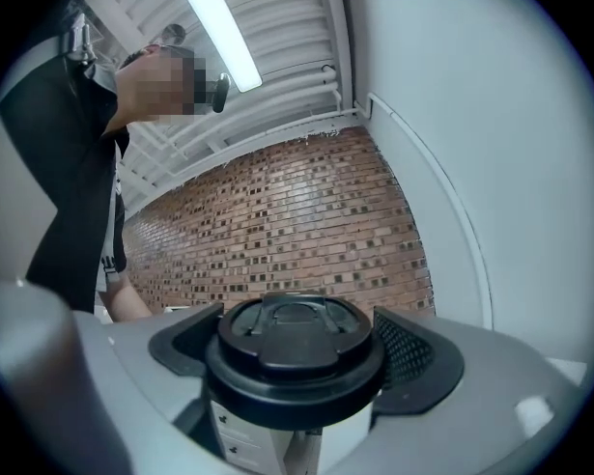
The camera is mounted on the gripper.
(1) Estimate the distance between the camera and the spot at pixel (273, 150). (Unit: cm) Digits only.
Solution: 132.2
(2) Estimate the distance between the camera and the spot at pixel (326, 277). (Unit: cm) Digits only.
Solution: 85.0
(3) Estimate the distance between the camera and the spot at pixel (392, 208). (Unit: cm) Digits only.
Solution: 87.3
